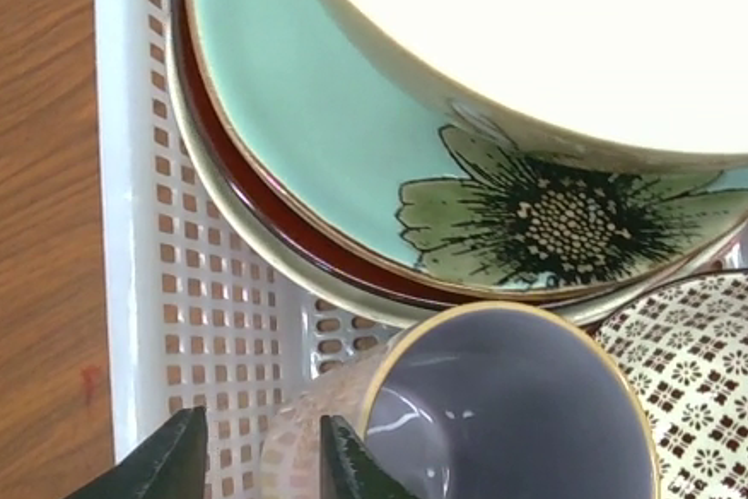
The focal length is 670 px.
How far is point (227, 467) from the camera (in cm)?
24.9
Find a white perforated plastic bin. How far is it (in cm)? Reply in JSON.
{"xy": [212, 330], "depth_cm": 24.9}
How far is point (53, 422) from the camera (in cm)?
33.4
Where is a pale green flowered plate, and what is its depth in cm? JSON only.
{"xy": [441, 202], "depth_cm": 20.6}
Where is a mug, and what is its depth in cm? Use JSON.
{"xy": [562, 428], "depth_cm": 19.1}
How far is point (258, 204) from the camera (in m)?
0.20
